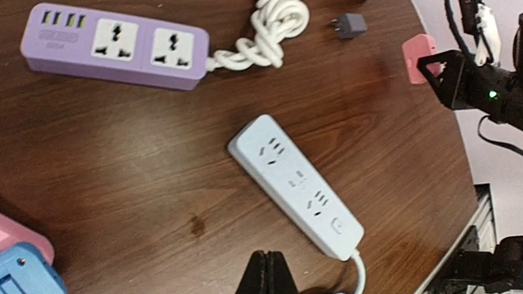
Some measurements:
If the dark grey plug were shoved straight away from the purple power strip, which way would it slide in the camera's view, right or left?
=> right
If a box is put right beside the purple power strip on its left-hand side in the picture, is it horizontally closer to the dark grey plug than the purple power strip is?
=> no
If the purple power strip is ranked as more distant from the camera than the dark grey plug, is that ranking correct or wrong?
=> wrong
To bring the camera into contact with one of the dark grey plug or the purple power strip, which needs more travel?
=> the dark grey plug
